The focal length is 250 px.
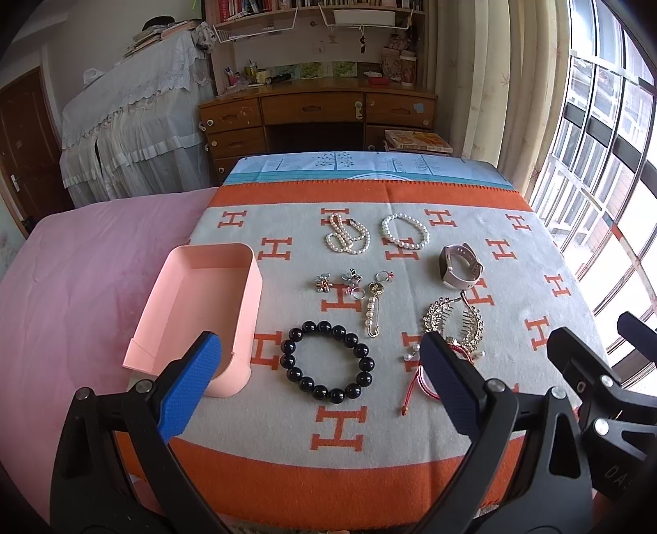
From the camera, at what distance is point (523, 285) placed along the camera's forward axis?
27.4 cm

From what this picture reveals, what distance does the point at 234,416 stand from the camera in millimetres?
200

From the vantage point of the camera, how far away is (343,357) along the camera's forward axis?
24.0 cm

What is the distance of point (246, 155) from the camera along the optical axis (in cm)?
124.2

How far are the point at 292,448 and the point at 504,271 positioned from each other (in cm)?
34.8

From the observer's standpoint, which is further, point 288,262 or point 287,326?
point 288,262

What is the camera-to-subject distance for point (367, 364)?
22.3cm

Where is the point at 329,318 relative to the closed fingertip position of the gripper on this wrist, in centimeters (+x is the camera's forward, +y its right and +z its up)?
(14.2, 0.8, -3.3)

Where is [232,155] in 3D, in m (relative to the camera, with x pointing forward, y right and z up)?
(1.247, -0.495, 0.559)

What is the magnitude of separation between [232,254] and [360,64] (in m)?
1.569

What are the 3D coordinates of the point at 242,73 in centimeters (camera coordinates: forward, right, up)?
(126.3, -51.7, 119.6)

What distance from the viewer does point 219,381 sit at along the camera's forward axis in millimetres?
185

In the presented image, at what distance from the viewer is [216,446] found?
0.176m

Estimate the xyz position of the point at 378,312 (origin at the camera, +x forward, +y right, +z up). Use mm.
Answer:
(274, 63, -62)

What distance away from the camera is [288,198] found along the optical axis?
0.438m

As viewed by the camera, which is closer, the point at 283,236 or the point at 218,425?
the point at 218,425

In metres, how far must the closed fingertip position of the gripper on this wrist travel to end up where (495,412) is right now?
0.096

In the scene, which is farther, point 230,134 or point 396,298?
point 230,134

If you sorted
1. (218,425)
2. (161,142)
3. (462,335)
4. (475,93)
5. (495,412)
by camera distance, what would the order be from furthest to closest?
(161,142)
(475,93)
(462,335)
(218,425)
(495,412)

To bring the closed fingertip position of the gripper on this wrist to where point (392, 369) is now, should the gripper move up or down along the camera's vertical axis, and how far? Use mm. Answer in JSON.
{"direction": "down", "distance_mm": 77}

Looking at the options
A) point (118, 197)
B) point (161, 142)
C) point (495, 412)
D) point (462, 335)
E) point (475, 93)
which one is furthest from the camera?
point (118, 197)

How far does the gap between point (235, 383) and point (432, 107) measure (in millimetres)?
1263

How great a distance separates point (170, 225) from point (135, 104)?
1.094 meters

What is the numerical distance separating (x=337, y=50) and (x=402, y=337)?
1669 mm

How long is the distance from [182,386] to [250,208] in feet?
1.262

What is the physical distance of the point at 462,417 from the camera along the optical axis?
6.4 cm

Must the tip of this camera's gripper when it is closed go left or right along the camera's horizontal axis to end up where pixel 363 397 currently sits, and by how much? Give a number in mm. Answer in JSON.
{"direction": "right", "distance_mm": 39}
